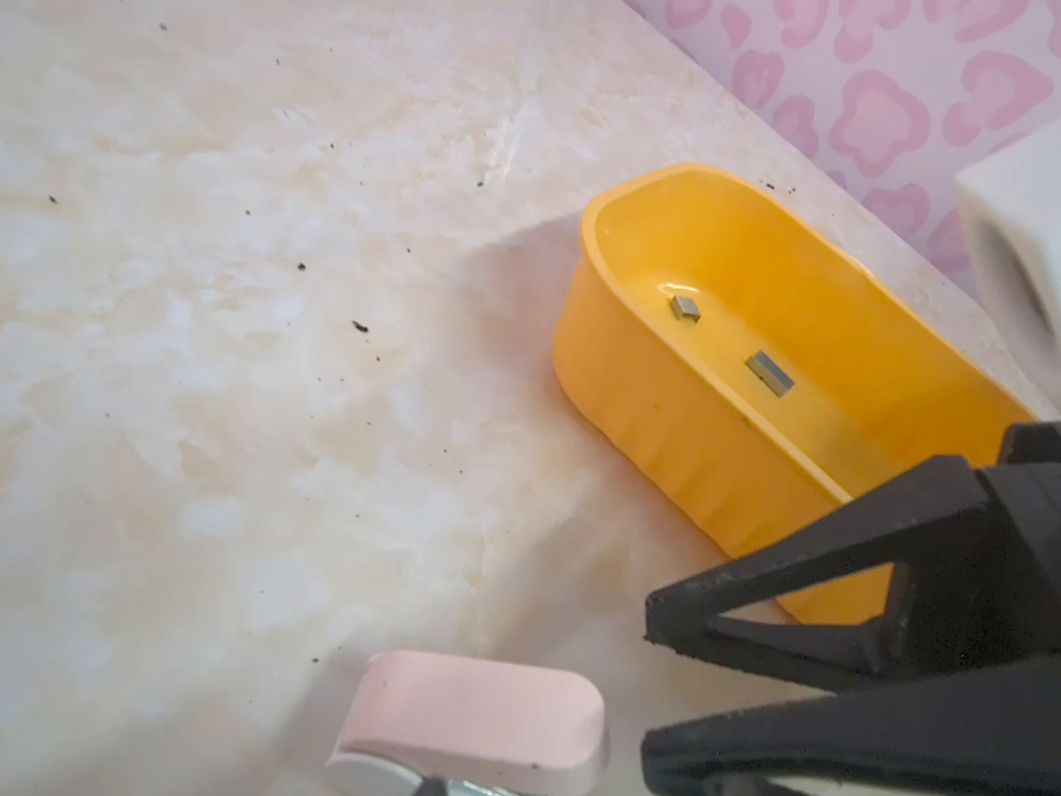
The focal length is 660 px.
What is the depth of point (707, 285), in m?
0.371
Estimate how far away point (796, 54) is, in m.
0.654
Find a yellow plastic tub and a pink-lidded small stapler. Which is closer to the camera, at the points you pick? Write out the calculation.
Yellow plastic tub: pixel (758, 460), depth ≈ 22.7 cm
Pink-lidded small stapler: pixel (503, 726), depth ≈ 14.8 cm
Comparison: 14.8 < 22.7
Closer to the camera: pink-lidded small stapler
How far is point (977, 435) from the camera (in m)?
0.319
